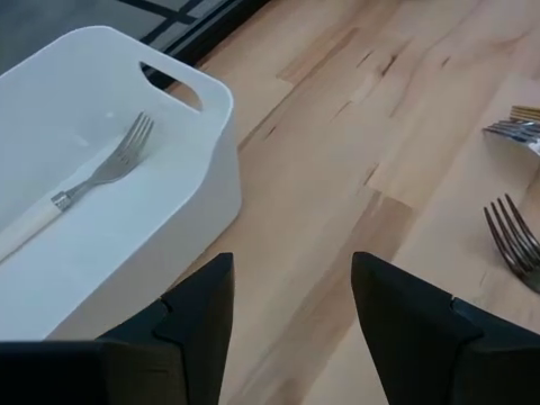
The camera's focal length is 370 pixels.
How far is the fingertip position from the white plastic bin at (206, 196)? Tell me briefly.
88 millimeters, roughly.
